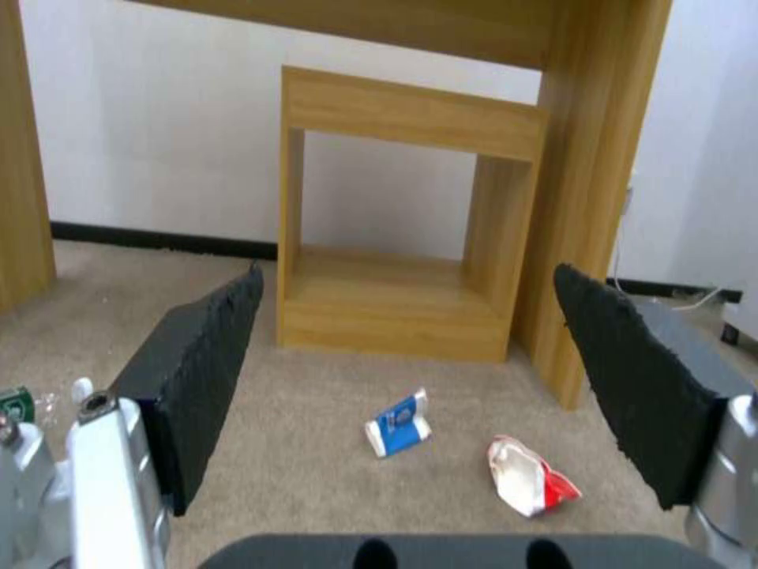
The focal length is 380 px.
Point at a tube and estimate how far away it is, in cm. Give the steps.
Position in the image: (399, 423)
Edge pixels: (371, 445), (424, 413)
Size in pixels = √((424 − 371)² + (445 − 413)²) = 62 px
Real size ≈ 11.3 cm
Depth = focal length × real size / size in pixels = 380 × 11.3 / 62 = 69.3 cm
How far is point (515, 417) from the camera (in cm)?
80.5
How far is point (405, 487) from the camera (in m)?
0.624
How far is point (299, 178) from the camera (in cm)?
104.3
